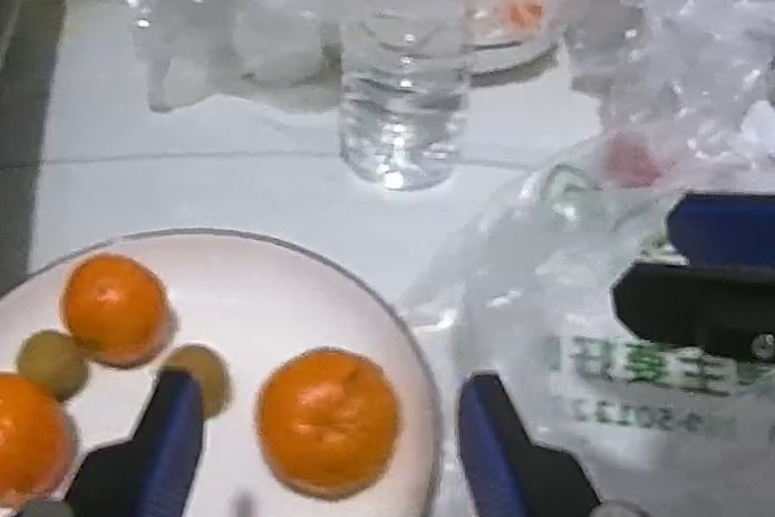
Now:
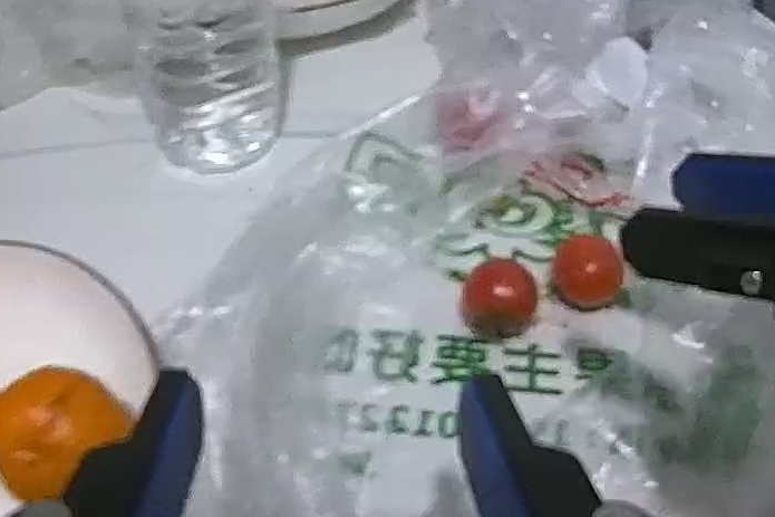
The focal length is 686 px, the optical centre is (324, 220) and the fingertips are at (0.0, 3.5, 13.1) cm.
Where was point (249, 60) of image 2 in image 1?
[451, 89]
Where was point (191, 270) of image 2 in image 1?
[400, 276]
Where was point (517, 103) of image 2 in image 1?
[688, 149]
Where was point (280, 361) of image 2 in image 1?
[487, 360]
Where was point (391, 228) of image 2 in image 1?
[580, 249]
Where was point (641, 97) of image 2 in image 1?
out of view
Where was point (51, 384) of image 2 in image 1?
[340, 364]
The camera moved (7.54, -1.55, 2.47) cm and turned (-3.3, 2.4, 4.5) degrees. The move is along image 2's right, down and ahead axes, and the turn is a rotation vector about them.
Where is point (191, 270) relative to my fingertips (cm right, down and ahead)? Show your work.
Same point in image 1: (400, 276)
Lens distortion: small
Corrected for the turn = (400, 276) rotated by (3.3, -2.4, -4.5) degrees = (373, 231)
Disparity in x = 373 − 191 = 182 px
Pixels from centre = 373 − 324 = 49 px
Depth = (focal length × move right − pixels from centre × move ahead) / disparity = (686 × 7.54 − 49 × 2.47) / 182 = (5172.44 − 121.03) / 182 = 5051.41 / 182 = 27.8 cm
Right of the camera = (x − centre x) × depth / focal length = (191 − 324) × 27.8 / 686 = -5.4 cm
Down from the camera = (y − centre y) × depth / focal length = (270 − 220) × 27.8 / 686 = 2.0 cm
Offset = (right, down, depth) − fingertips = (-5.4, 2.0, 27.8) − (0.0, 3.5, 13.1) = (-5.4, -1.5, 14.7) cm
Between the fingers? no
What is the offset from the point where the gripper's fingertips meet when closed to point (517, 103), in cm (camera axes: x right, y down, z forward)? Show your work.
Same point in image 1: (688, 149)
Lens distortion: too large to triangulate
Depth by eye ≈ 26.5 cm
Right of the camera ≈ 7.8 cm
Down from the camera ≈ -4.7 cm
Offset = (right, down, depth) − fingertips = (7.8, -4.7, 26.5) − (0.0, 3.5, 13.1) = (7.8, -8.2, 13.4) cm
Between the fingers? no
